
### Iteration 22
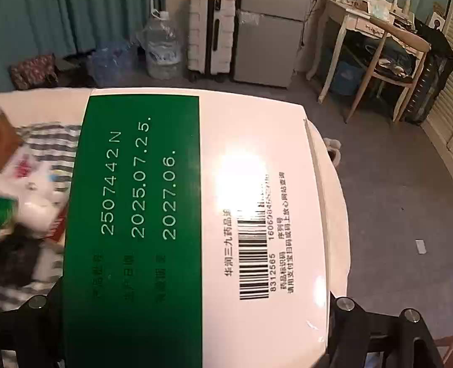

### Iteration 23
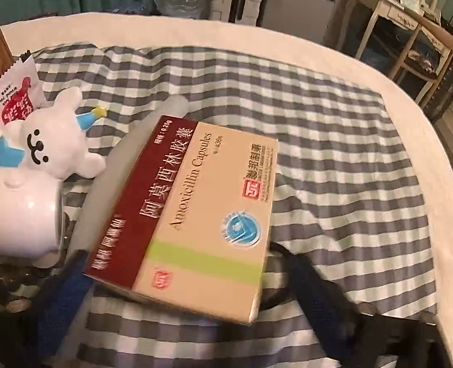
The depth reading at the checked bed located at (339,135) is 21 centimetres.
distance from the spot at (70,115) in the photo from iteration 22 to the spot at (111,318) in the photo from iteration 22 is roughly 44 centimetres
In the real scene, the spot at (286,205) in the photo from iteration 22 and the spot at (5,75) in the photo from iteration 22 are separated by 197 centimetres, point to point.
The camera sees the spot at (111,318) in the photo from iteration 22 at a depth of 6 centimetres.
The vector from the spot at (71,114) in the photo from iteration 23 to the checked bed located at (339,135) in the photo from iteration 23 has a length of 20 centimetres.
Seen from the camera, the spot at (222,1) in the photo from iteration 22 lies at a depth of 120 centimetres.
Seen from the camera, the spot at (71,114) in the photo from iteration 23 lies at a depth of 12 centimetres.
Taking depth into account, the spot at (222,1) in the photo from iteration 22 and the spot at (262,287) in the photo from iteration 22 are 155 centimetres apart.
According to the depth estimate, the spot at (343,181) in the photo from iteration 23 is 18 centimetres from the camera.
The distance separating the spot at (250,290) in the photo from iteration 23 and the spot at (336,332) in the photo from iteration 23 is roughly 4 centimetres.
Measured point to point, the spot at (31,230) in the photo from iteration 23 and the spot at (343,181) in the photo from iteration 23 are 20 centimetres apart.
